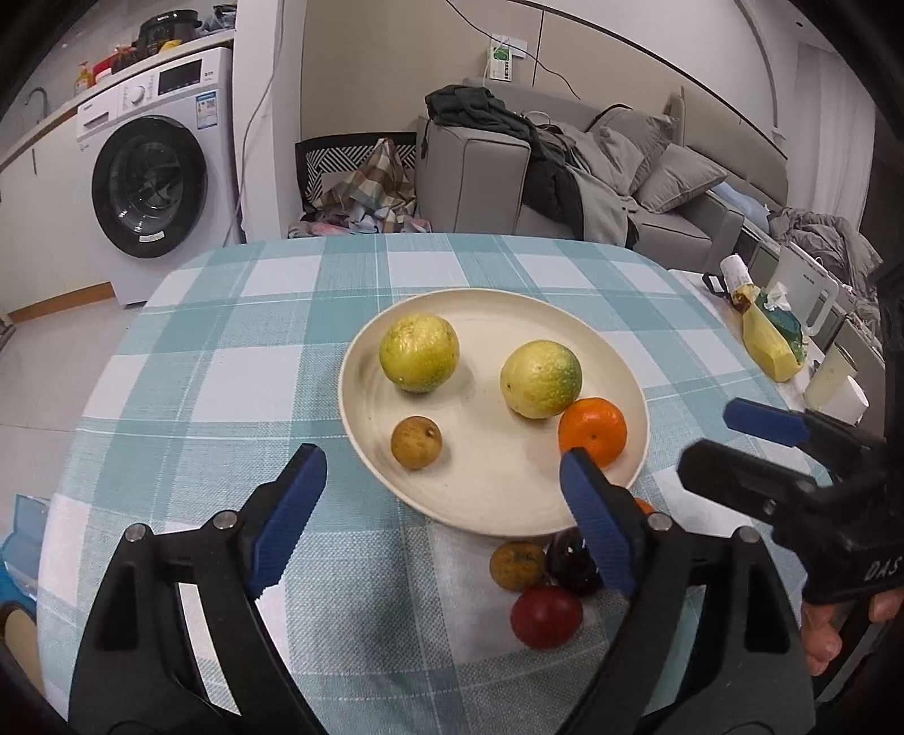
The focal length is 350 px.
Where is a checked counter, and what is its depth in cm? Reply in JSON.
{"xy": [226, 367], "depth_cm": 22.7}
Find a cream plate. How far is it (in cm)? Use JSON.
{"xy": [491, 316], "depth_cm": 28.0}
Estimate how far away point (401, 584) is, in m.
0.139
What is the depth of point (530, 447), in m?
0.201
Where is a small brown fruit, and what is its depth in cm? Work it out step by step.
Pixel: (416, 434)
Edges: (392, 455), (440, 431)
Span in pixels = sqrt((440 - 392)**2 + (455 - 431)**2) = 54 px
Physical span ~ 2.8 cm
Depth = focal length * physical span / span in pixels = 350 * 2.8 / 54 = 18.1 cm
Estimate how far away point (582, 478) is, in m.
0.091
